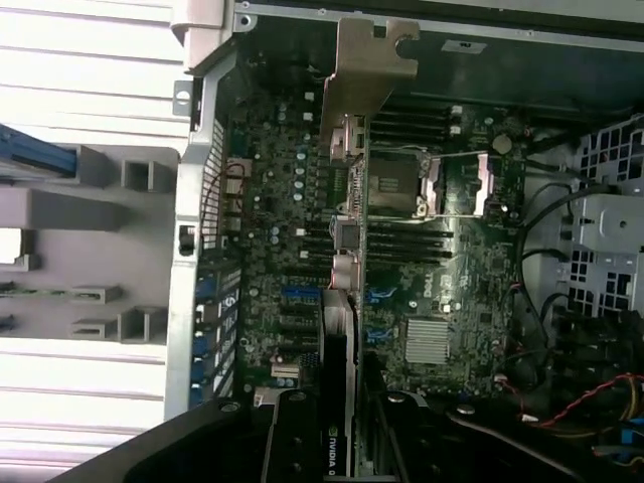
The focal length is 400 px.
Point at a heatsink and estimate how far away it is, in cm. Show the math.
Location: (428, 339)
Edges: (425, 363), (429, 318)
Span in the image = sqrt((429 - 425)^2 + (363 - 318)^2) = 45 px
True span ≈ 4.7 cm
Distance from the camera = focal length * true span / span in the image = 400 * 4.7 / 45 = 41.8 cm
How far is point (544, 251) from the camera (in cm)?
42.3
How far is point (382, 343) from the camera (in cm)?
41.2
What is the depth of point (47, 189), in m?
0.411
